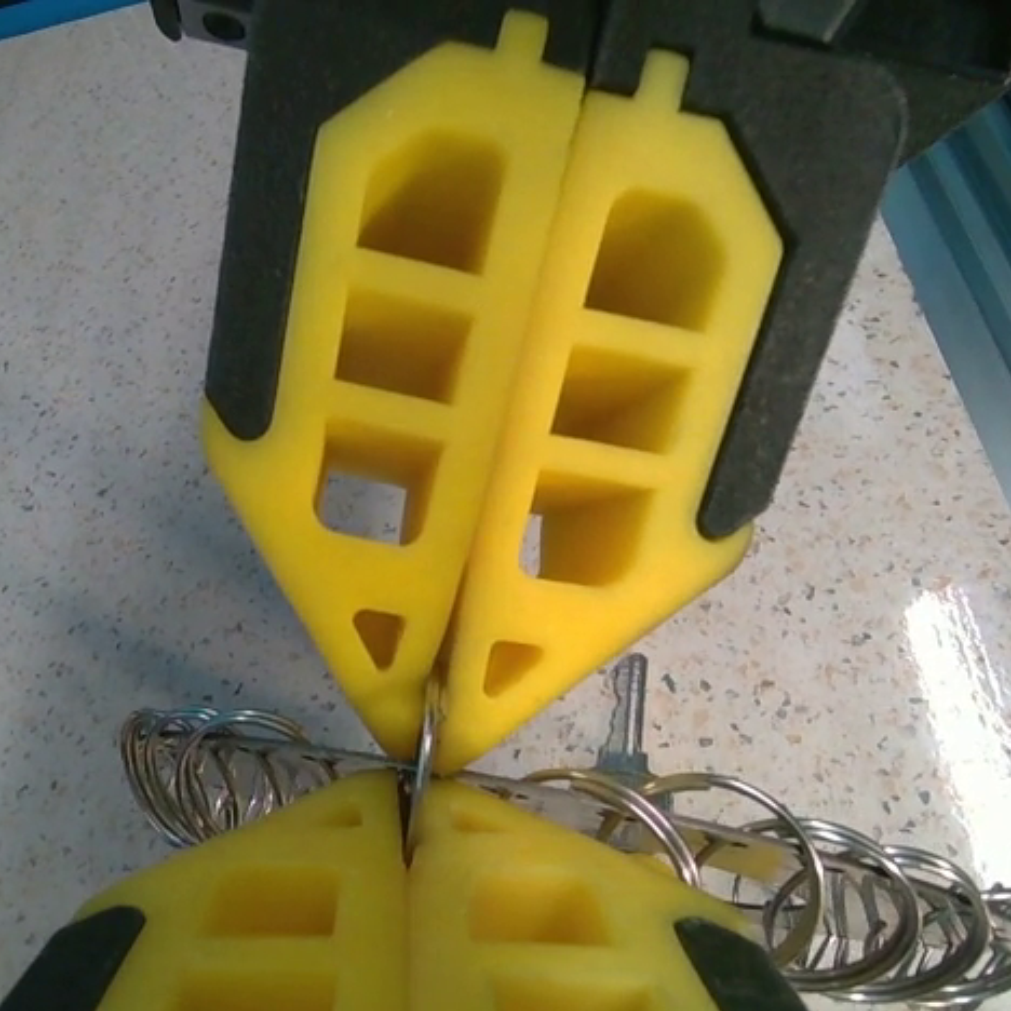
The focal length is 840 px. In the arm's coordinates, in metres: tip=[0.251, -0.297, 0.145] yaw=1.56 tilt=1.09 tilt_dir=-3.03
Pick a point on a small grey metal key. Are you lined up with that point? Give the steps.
Small grey metal key: pixel (627, 711)
Where the gripper would land if it went straight down: (408, 826)
Offset right in the image ≈ 0.027 m
Offset up in the image ≈ 0.059 m
Image right, in the arm's axes = (cos(yaw), sin(yaw)) = (cos(1.56), sin(1.56)) = (0.011, 1.000)
Image up, in the arm's axes = (-sin(yaw), cos(yaw)) = (-1.000, 0.011)
Move = offset right * image right + offset up * image up = 0.027 * (0.011, 1.000) + 0.059 * (-1.000, 0.011) = (-0.059, 0.028) m
New position = tip + move = (0.251, -0.297) + (-0.059, 0.028) = (0.192, -0.269) m
Distance to move = sqrt((-0.059)^2 + 0.028^2) = 0.065 m
Lined up (within 0.02 m)? 0.065 >= 0.02, so no
